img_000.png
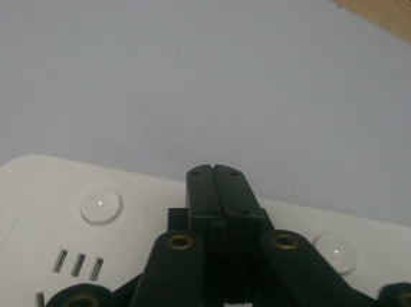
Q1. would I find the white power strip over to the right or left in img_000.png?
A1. left

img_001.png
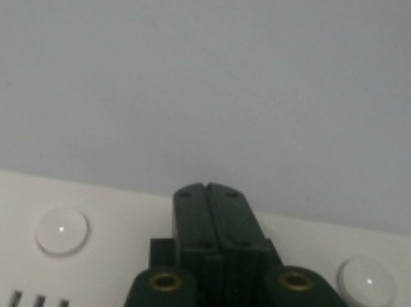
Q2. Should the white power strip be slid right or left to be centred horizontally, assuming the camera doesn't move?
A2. right

